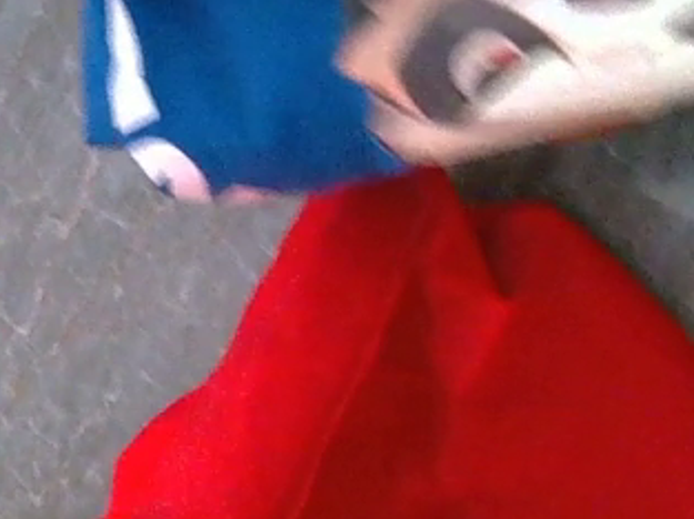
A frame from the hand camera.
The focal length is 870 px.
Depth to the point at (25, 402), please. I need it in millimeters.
380 millimeters

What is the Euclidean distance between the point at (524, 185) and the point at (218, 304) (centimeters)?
11.8 centimeters

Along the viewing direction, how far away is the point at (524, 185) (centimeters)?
23.5 centimeters

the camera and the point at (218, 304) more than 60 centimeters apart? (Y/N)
N

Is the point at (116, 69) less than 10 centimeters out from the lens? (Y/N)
N

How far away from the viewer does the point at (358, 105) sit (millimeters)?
132 millimeters

